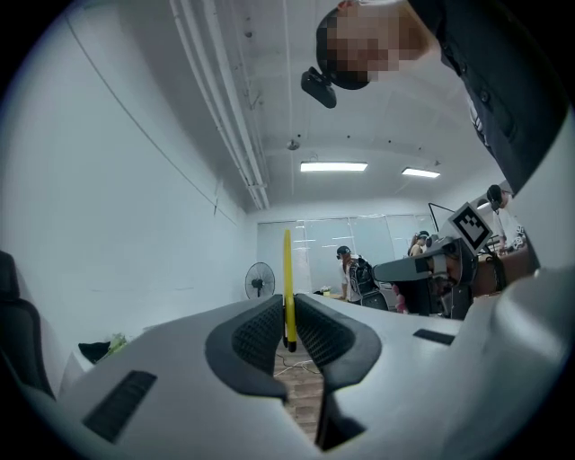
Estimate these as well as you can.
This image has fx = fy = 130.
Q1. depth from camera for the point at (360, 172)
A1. The depth is 279.2 centimetres.

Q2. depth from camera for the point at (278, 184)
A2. The depth is 315.9 centimetres.

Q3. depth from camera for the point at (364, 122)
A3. The depth is 175.8 centimetres.

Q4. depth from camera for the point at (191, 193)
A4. The depth is 118.2 centimetres.

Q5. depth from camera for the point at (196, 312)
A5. The depth is 117.8 centimetres.

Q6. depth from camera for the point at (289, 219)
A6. The depth is 289.1 centimetres.

